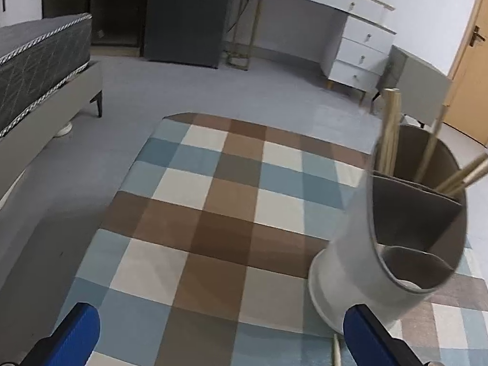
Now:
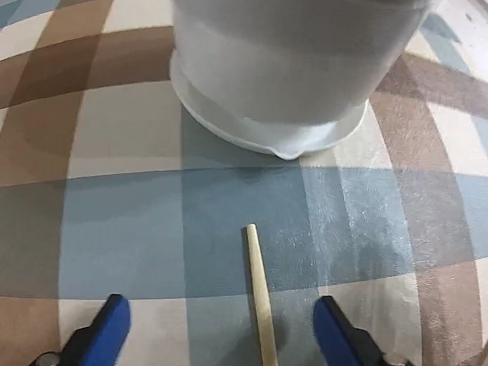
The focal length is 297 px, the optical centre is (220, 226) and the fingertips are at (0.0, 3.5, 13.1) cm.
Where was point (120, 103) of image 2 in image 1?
[270, 285]
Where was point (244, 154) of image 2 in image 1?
[332, 331]
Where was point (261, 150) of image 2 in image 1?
[343, 331]
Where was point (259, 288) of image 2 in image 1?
out of view
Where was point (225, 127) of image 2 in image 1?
[330, 318]
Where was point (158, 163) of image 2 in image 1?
[291, 328]
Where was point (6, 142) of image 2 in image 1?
[186, 280]
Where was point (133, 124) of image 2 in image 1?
[279, 302]
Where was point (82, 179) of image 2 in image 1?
[244, 326]
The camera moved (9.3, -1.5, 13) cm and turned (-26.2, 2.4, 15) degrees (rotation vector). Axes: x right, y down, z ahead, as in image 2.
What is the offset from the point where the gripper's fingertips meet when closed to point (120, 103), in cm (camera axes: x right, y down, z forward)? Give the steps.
In image 1: (270, 285)
Lens distortion: too large to triangulate
Depth ≈ 15.9 cm
Right of the camera ≈ -6.0 cm
Down from the camera ≈ -7.4 cm
From the fingertips = (right, down, depth) - fingertips = (-6.0, -7.4, 15.9) - (0.0, 3.5, 13.1) = (-6.0, -10.9, 2.8) cm
Between the fingers? no
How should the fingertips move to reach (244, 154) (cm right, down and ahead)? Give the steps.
In image 1: (332, 331)
Lens distortion: too large to triangulate
Depth ≈ 15.3 cm
Right of the camera = (x - centre x) * depth / focal length = (244 - 220) * 15.3 / 297 = 1.2 cm
Down from the camera = (y - centre y) * depth / focal length = (154 - 226) * 15.3 / 297 = -3.7 cm
From the fingertips = (right, down, depth) - fingertips = (1.2, -3.7, 15.3) - (0.0, 3.5, 13.1) = (1.2, -7.2, 2.2) cm
Between the fingers? no
